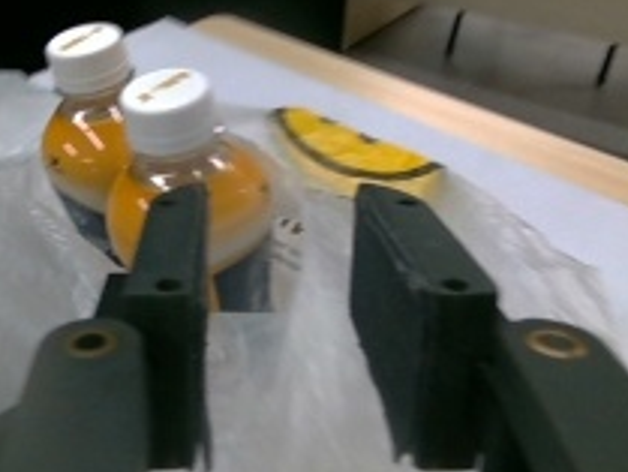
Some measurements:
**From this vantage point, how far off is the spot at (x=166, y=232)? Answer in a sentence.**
The spot at (x=166, y=232) appears at a camera distance of 3.5 inches.

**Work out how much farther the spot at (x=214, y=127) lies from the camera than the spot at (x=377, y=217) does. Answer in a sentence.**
The spot at (x=214, y=127) sits deeper in the scene than the spot at (x=377, y=217), by 4.5 inches.

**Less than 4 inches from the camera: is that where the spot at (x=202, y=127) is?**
No.

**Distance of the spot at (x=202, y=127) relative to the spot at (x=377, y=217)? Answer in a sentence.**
The spot at (x=377, y=217) and the spot at (x=202, y=127) sit about 4.8 inches from each other.

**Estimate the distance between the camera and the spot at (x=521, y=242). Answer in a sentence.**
The spot at (x=521, y=242) lies at roughly 15.2 inches from the camera.

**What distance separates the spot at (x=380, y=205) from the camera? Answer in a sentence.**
In this image, the depth of the spot at (x=380, y=205) is roughly 3.9 inches.

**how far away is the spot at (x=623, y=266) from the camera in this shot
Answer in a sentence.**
From the viewpoint of this photo, the spot at (x=623, y=266) is 14.6 inches away.

